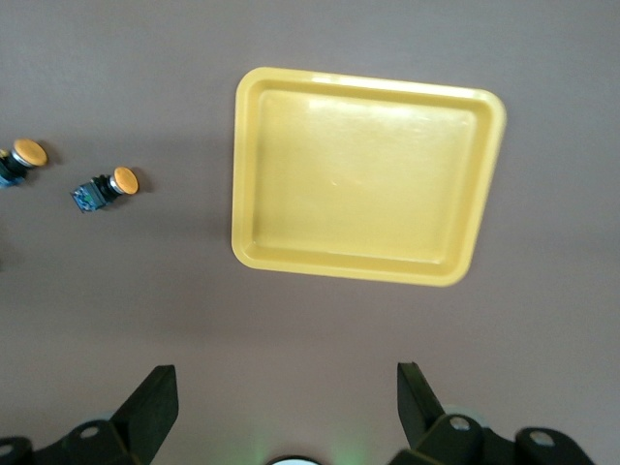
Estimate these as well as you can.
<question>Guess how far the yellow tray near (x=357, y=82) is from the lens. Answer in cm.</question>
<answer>around 45.4 cm</answer>
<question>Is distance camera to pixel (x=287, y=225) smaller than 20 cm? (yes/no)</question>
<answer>no</answer>
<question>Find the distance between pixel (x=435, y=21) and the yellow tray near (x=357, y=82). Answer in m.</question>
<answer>around 0.119 m</answer>
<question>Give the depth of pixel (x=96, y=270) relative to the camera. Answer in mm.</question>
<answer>around 565 mm</answer>
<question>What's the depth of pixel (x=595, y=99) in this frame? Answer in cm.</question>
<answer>around 47.2 cm</answer>
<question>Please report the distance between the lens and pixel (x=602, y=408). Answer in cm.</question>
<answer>around 62.1 cm</answer>
